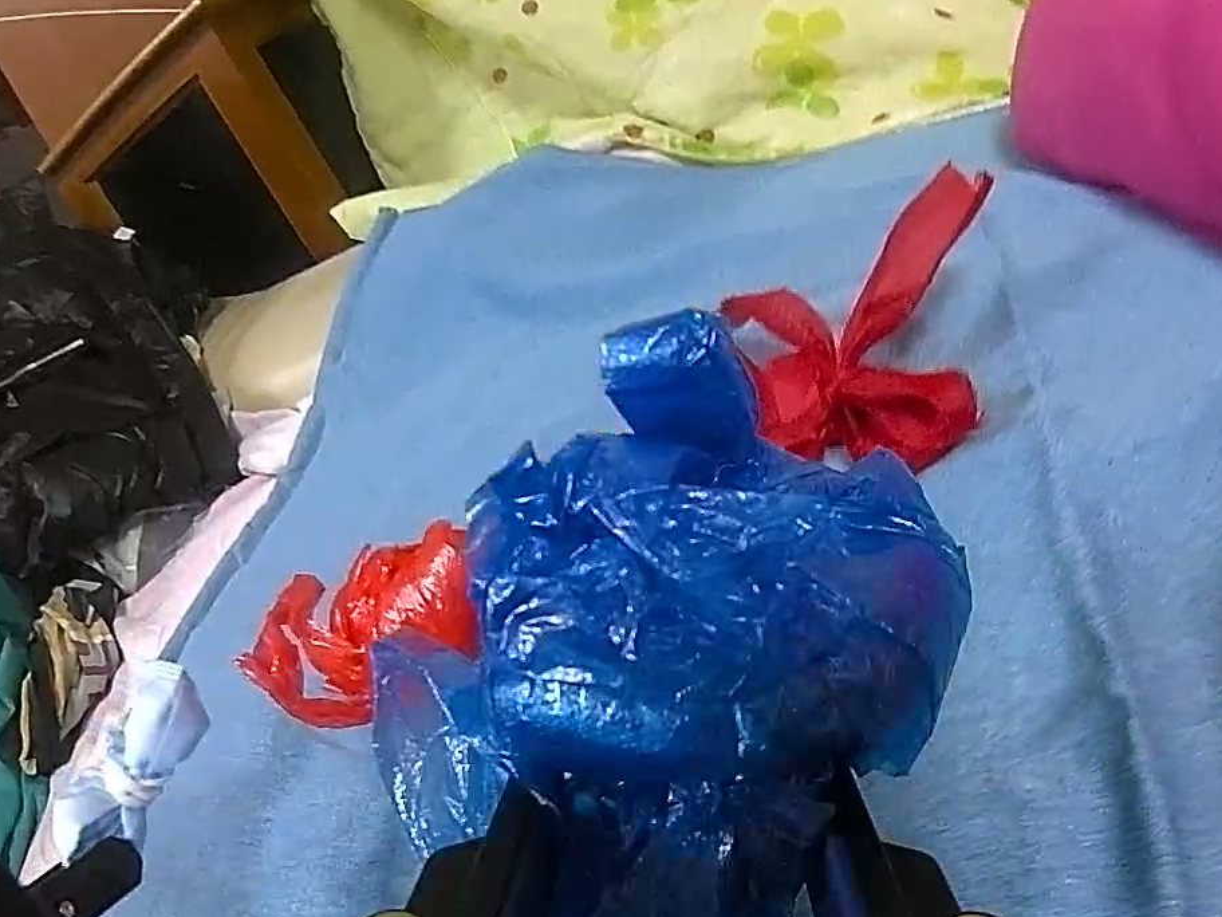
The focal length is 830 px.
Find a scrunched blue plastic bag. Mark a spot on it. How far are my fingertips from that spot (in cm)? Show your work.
Where the fingertips would meet: pixel (678, 787), depth ≈ 12.9 cm
Scrunched blue plastic bag: pixel (713, 621), depth ≈ 9.9 cm
Forward = object depth − fingertip depth = 9.9 − 12.9 = -3.0 cm
Right of the fingertips ≈ 0.4 cm
Down from the fingertips ≈ -2.9 cm
Straight-line distance = √(forward² + right² + down²) = √((-3.0)² + 0.4² + (-2.9)²) = 4.2 cm
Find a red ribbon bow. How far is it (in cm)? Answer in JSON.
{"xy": [818, 397], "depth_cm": 30.2}
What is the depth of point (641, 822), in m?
0.102
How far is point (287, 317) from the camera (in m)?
0.771
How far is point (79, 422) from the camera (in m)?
0.599
